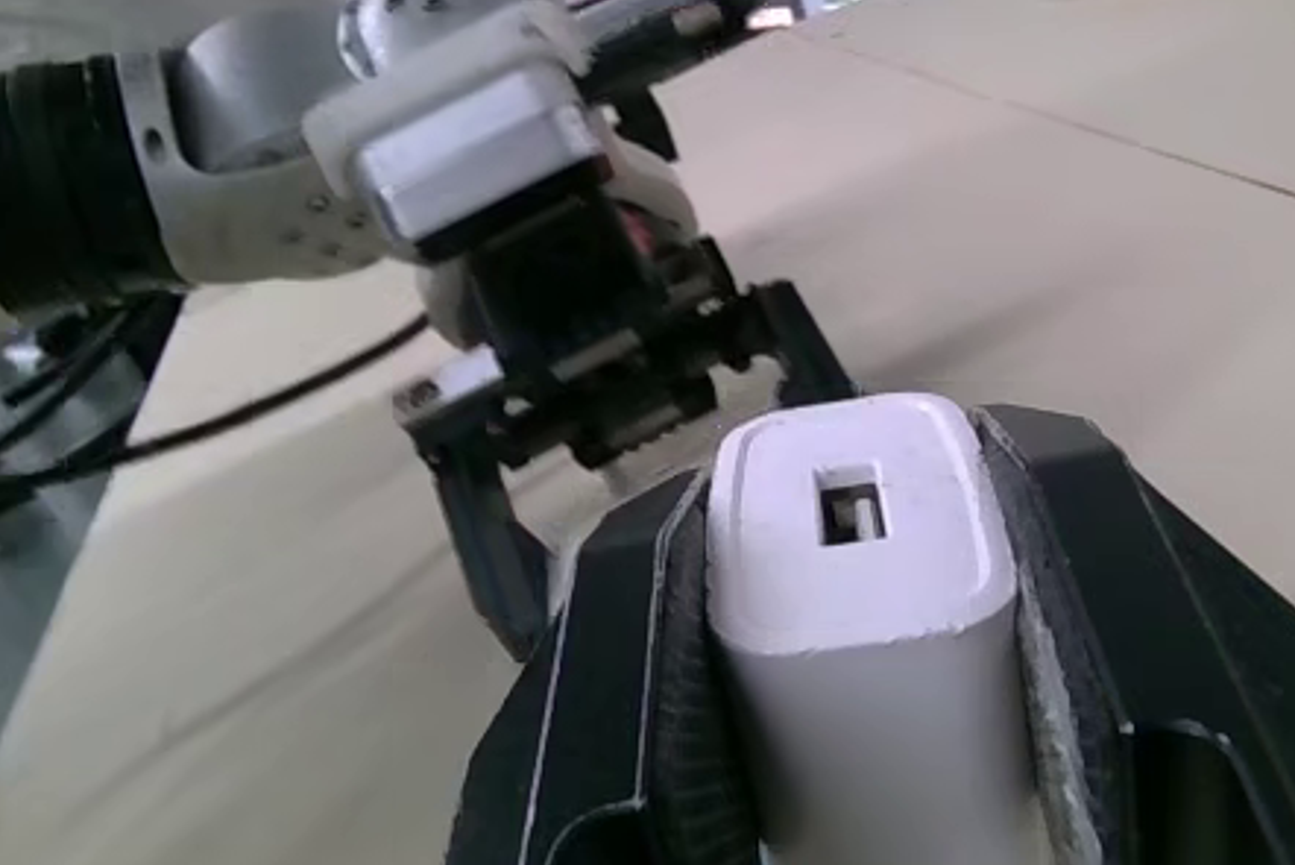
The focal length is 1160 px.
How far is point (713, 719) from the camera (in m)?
0.078
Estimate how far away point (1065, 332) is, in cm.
30.1
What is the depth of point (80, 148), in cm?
25.8
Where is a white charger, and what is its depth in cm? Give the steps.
Position in the image: (871, 664)
Opposite edges: (751, 737), (1021, 684)
Apparent size = sqrt((1021 - 751)^2 + (737 - 684)^2) = 275 px
True size ≈ 1.9 cm
Distance = focal length * true size / apparent size = 1160 * 1.9 / 275 = 8.0 cm
